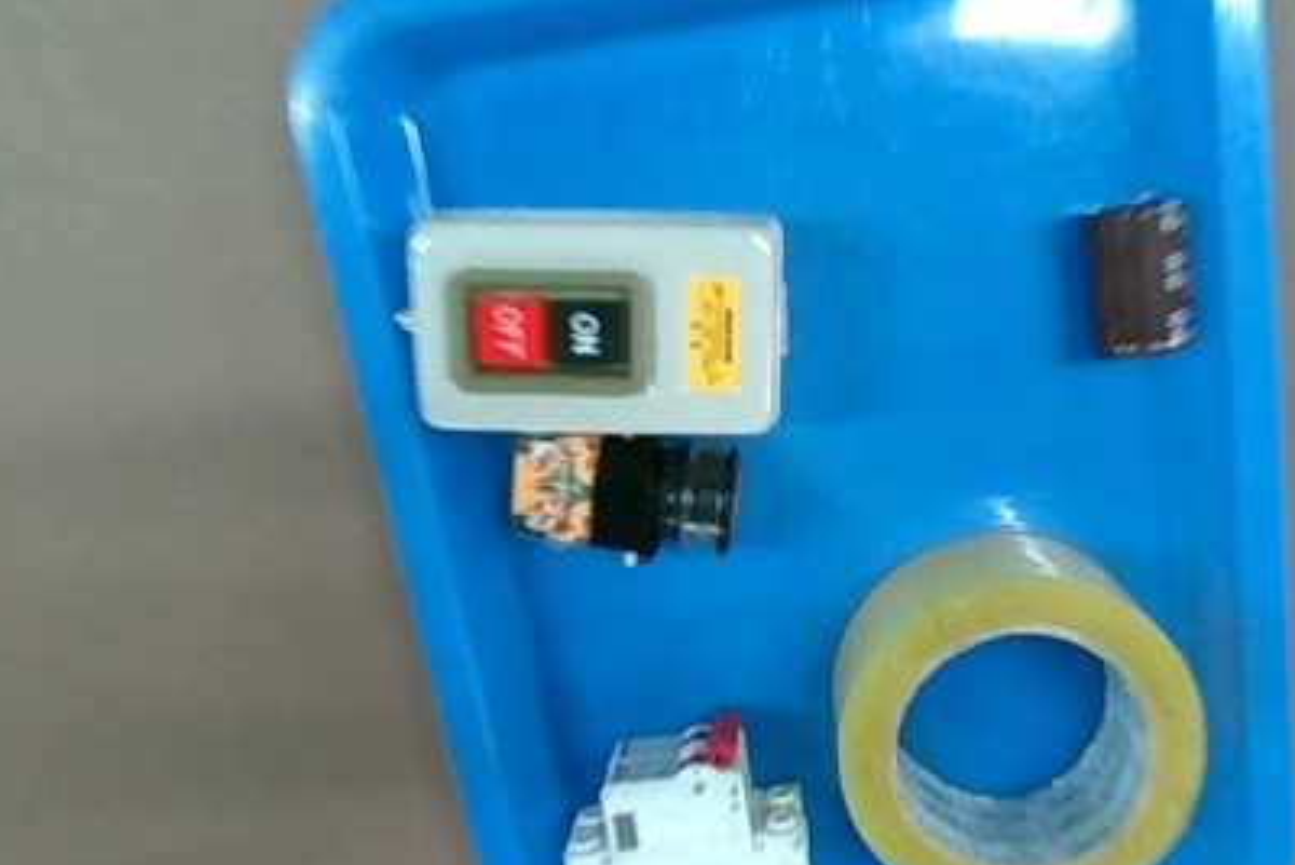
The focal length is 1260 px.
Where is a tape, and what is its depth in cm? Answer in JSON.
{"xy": [1053, 850], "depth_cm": 39.6}
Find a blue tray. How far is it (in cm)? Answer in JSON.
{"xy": [924, 66], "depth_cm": 36.1}
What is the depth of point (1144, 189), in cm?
36.9
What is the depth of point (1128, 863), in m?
0.386
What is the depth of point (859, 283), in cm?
38.1
